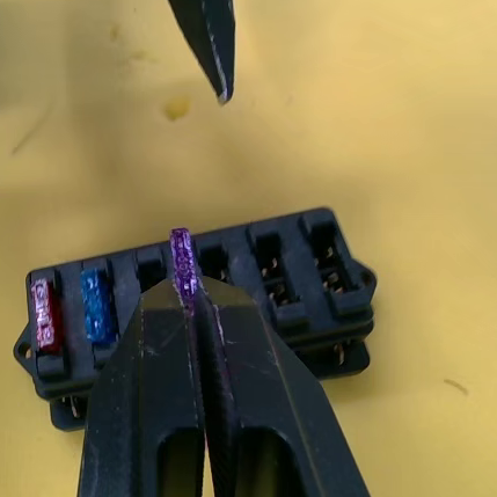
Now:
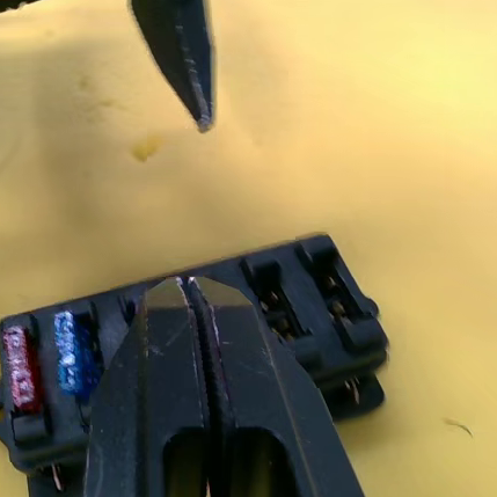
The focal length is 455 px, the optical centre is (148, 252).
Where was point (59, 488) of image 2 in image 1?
[76, 415]
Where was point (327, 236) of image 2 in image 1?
[329, 210]
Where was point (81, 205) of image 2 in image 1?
[108, 162]
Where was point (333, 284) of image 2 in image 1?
[330, 254]
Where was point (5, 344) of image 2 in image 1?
[32, 295]
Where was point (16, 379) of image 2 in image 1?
[40, 325]
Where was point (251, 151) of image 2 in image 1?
[277, 109]
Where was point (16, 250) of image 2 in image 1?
[48, 205]
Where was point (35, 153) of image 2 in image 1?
[67, 108]
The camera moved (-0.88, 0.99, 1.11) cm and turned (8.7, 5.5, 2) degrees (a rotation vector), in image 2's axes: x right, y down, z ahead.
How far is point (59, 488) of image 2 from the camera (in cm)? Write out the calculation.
Same point in image 1: (76, 415)
Lens distortion: small
With the camera's turn undone = (76, 415) rotated by (-8.7, -5.5, -2) degrees = (31, 506)
Parallax in x = 31 − 59 = -28 px
Pixels from centre = 31 − 148 = -117 px
Depth = (focal length × move right − pixels from centre × move ahead) ÷ parallax = (455 × (-0.88) − (-117) × 1.11) ÷ (-28) = (-400.4 − (-129.87)) ÷ (-28) = -270.53 ÷ (-28) = 9.7 cm
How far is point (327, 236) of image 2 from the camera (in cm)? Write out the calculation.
Same point in image 1: (329, 210)
Lens distortion: small
With the camera's turn undone = (329, 210) rotated by (-8.7, -5.5, -2) degrees = (279, 274)
Parallax in x = 279 − 327 = -48 px
Pixels from centre = 279 − 148 = 131 px
Depth = (focal length × move right − pixels from centre × move ahead) ÷ parallax = (455 × (-0.88) − 131 × 1.11) ÷ (-48) = (-400.4 − 145.41) ÷ (-48) = -545.81 ÷ (-48) = 11.4 cm
